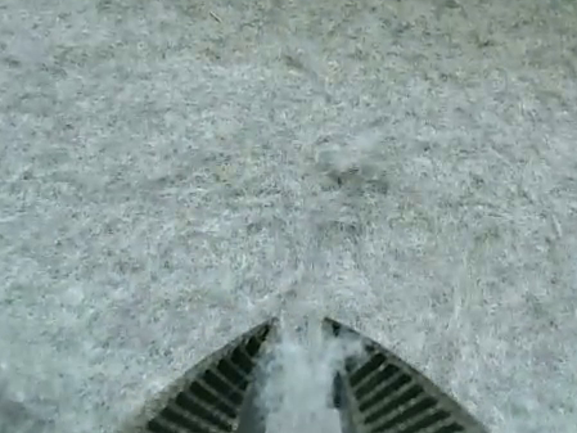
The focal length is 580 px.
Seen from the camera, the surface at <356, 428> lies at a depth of 0.100 metres.
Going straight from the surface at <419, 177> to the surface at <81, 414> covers 0.144 metres.
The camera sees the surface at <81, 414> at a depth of 0.164 metres.
